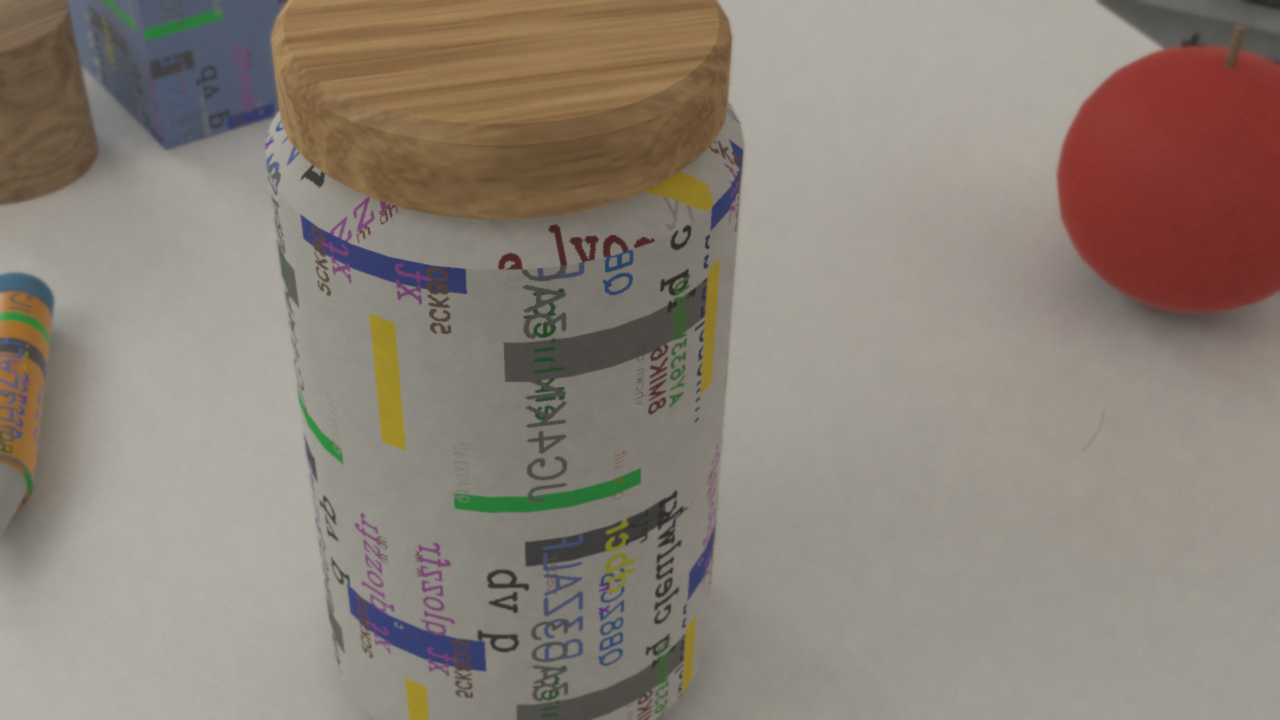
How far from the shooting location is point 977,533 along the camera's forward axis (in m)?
0.346

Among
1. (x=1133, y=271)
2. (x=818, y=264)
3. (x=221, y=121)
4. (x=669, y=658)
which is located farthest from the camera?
(x=221, y=121)

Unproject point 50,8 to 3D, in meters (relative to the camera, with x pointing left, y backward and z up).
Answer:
(0.159, -0.433, 0.095)

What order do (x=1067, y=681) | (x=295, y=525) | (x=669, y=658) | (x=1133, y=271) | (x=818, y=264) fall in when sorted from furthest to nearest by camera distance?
(x=818, y=264) → (x=1133, y=271) → (x=295, y=525) → (x=1067, y=681) → (x=669, y=658)

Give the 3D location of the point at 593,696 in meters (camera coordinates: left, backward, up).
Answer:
(0.008, -0.280, -0.059)

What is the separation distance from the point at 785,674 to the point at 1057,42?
0.964 feet

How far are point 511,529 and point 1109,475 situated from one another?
168mm

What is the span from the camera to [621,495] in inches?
9.99

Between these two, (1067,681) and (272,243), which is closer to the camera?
(1067,681)

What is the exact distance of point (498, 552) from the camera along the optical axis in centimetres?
25.4

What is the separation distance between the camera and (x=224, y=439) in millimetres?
364

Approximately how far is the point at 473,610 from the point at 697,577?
0.146 feet

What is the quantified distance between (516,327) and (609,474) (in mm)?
34

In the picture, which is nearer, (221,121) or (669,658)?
(669,658)

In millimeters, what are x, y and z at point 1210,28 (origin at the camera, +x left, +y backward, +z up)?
(-651, -1831, 378)

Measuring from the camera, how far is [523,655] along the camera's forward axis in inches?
10.60

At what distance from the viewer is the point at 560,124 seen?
0.213 metres

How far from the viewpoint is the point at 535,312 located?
0.740 feet

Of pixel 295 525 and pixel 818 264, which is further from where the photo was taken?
pixel 818 264

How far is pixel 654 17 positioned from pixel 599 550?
0.085m

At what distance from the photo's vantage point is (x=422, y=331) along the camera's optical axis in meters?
0.229

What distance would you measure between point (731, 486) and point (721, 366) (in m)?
0.097

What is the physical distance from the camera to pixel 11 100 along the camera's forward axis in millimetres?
422
